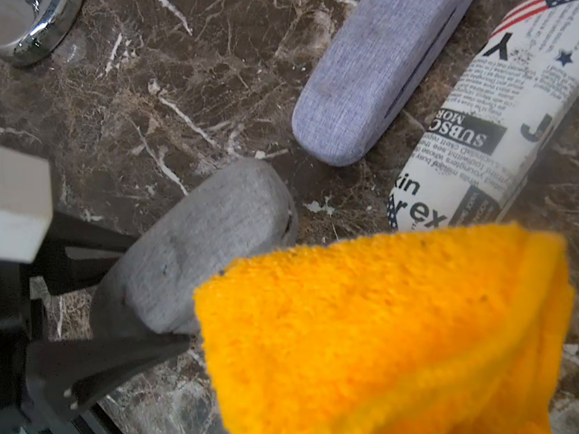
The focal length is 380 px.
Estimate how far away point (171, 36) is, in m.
0.346
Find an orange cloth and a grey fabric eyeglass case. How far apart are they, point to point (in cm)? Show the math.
Orange cloth: pixel (383, 346), depth: about 8.1 cm
Grey fabric eyeglass case: pixel (391, 39), depth: about 22.6 cm
Difference across the image: about 14.5 cm
Depth difference = 22.6 - 8.1 = 14.5 cm
Total distance = sqrt(difference across the image^2 + depth difference^2) = sqrt(14.5^2 + 14.5^2) = 20.5 cm
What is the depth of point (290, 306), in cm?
9.1
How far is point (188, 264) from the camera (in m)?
0.208
